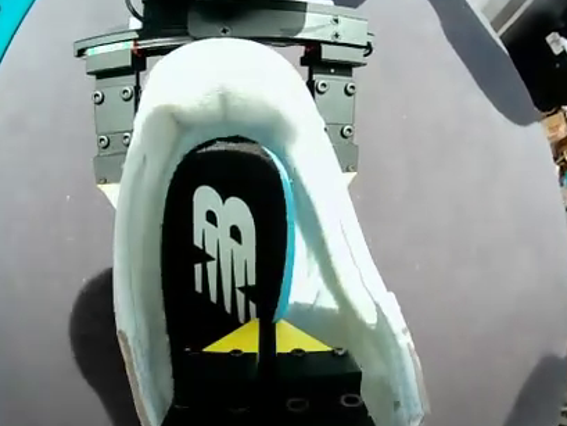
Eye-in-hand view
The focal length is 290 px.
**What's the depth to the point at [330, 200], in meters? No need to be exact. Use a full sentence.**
By my estimate, the point at [330, 200] is 0.10 m from the camera.

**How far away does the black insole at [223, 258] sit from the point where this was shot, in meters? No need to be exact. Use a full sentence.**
The z-distance from the camera to the black insole at [223, 258] is 0.12 m.

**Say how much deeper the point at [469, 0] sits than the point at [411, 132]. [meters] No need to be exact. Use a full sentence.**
Behind the point at [411, 132], at a greater camera distance, sits the point at [469, 0], by 0.09 m.

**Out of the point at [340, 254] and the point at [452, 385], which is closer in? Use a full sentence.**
Between the point at [340, 254] and the point at [452, 385], the one that comes first in depth is the point at [340, 254].

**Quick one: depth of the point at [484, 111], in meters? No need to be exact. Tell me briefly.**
The point at [484, 111] sits 0.23 m from the camera.

